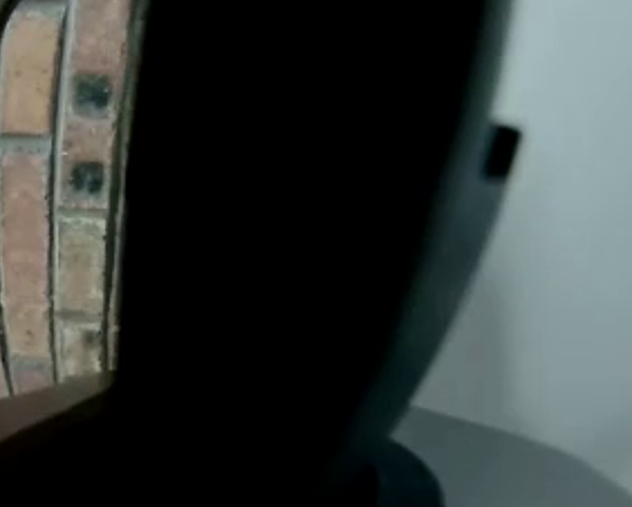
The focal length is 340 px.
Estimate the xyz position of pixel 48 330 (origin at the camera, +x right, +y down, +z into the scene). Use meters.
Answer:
(-0.319, 0.109, 0.339)

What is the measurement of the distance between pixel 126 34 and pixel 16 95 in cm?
13.1

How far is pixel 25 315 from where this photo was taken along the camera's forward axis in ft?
1.039

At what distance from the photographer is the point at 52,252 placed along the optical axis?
30.7cm

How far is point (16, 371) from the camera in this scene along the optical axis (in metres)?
0.337

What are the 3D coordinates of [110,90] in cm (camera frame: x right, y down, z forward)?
(-19.7, -16.3, 27.6)

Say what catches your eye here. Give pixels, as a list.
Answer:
- keyboard (321, 75)

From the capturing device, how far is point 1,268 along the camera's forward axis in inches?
11.09

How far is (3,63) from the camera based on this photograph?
0.208m

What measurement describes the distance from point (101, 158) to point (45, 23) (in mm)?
153

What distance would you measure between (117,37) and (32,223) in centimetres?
22.3

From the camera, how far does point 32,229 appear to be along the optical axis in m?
0.286

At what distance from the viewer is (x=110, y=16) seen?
0.246 metres

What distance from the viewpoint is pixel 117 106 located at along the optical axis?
0.937 feet

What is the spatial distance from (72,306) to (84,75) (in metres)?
0.271
